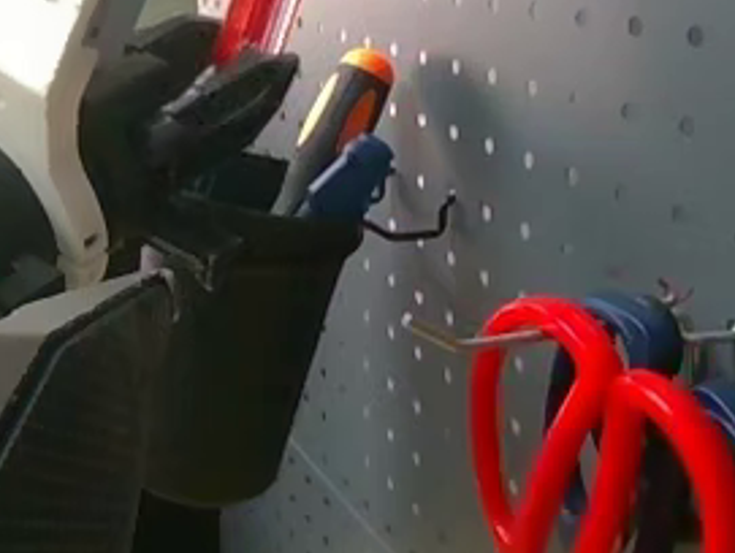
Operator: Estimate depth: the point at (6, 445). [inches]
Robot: 2.9 inches
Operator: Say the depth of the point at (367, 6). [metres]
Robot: 0.446 metres
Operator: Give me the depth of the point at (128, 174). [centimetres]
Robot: 27.3 centimetres
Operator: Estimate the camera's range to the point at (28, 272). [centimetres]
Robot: 25.1 centimetres
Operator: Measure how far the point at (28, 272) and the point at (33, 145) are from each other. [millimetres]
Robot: 30 millimetres
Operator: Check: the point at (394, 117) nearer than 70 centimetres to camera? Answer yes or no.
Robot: yes
